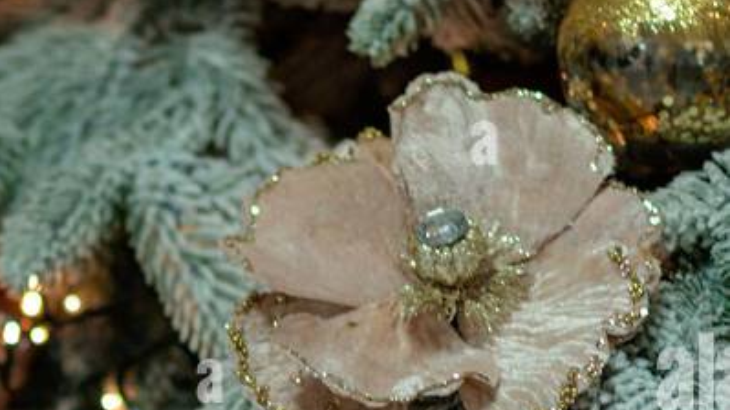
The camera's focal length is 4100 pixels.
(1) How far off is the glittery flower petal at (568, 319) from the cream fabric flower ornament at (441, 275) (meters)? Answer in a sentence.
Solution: Measured point to point, the cream fabric flower ornament at (441, 275) and the glittery flower petal at (568, 319) are 0.05 m apart.
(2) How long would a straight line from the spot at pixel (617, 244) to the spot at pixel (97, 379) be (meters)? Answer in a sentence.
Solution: The direct distance between the spot at pixel (617, 244) and the spot at pixel (97, 379) works out to 0.26 m.
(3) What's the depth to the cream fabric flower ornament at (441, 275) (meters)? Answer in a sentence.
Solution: The picture puts the cream fabric flower ornament at (441, 275) at a depth of 1.36 m.
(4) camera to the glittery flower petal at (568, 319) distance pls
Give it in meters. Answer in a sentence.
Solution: The camera sees the glittery flower petal at (568, 319) at a depth of 1.35 m.
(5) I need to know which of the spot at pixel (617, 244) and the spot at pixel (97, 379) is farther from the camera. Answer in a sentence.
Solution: In terms of distance to the camera, between the spot at pixel (617, 244) and the spot at pixel (97, 379) the larger belongs to the spot at pixel (97, 379).
